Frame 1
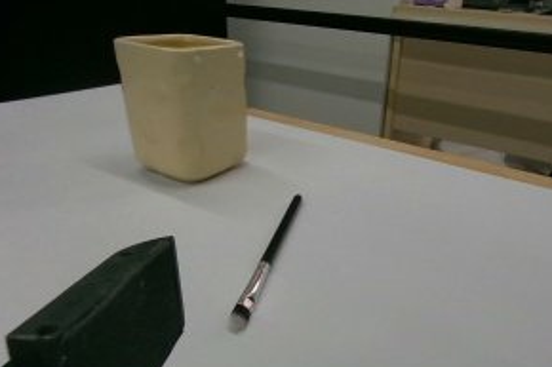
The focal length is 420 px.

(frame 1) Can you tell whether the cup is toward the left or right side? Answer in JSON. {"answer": "left"}
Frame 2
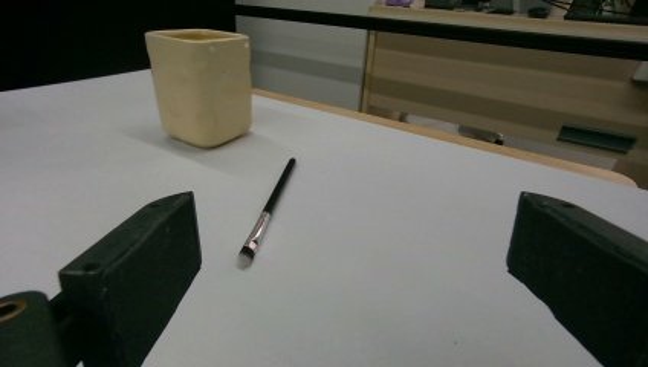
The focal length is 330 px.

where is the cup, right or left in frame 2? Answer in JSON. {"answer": "left"}
